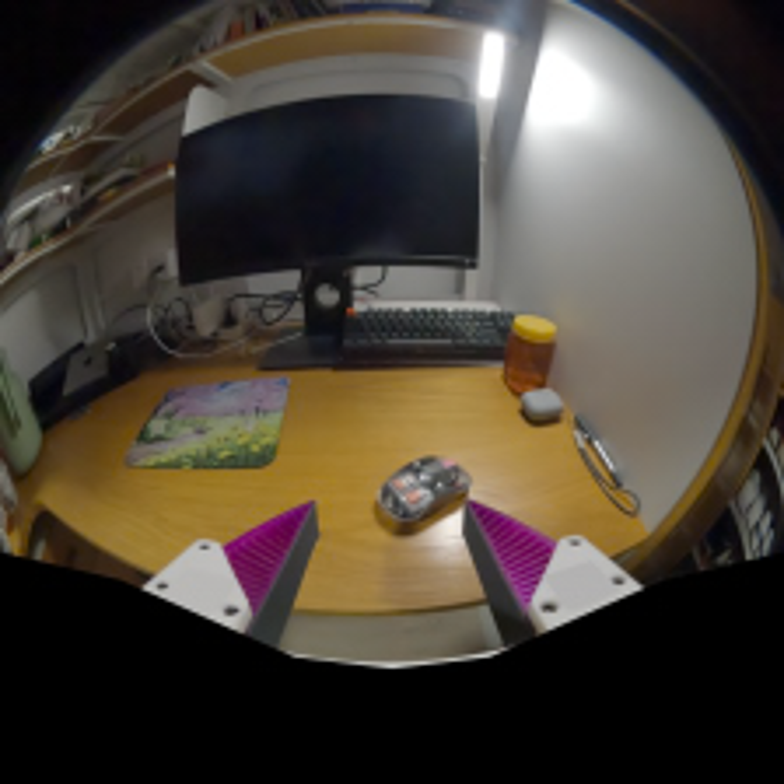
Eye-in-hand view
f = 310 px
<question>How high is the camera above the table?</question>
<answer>Approx. 27.0 centimeters</answer>
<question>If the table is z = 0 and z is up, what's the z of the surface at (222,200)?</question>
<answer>Approx. 32.9 centimeters</answer>
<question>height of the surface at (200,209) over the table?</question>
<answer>Approx. 32.3 centimeters</answer>
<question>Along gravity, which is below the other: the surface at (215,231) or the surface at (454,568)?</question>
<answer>The surface at (454,568)</answer>
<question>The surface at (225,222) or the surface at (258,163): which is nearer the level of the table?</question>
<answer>The surface at (225,222)</answer>
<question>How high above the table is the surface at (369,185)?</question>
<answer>Approx. 32.0 centimeters</answer>
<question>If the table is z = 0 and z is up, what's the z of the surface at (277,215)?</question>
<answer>Approx. 27.9 centimeters</answer>
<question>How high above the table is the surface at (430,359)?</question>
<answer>Approx. 1.5 centimeters</answer>
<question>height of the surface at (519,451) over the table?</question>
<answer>Approx. 0.0 centimeters</answer>
